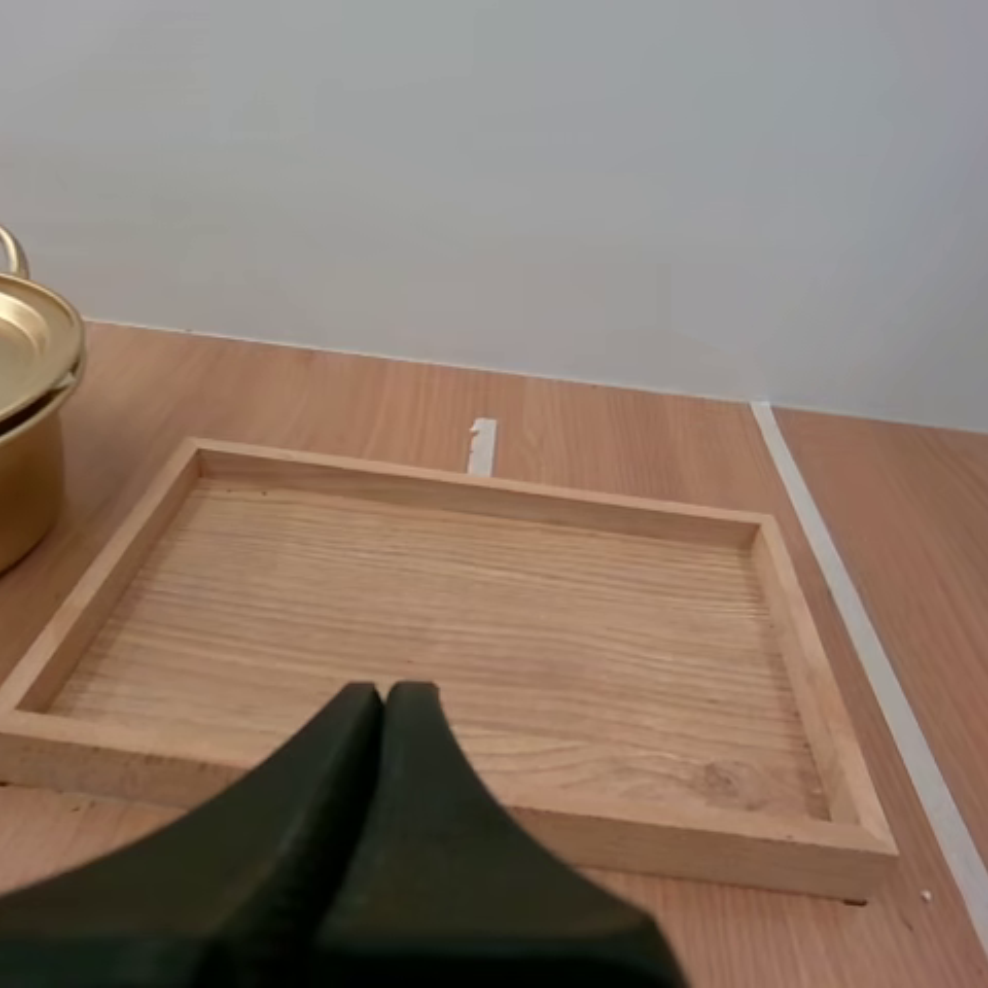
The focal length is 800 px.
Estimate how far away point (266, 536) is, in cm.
32.5
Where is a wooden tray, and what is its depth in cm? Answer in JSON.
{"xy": [433, 618], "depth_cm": 29.8}
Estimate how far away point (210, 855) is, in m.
0.064
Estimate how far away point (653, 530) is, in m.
0.348
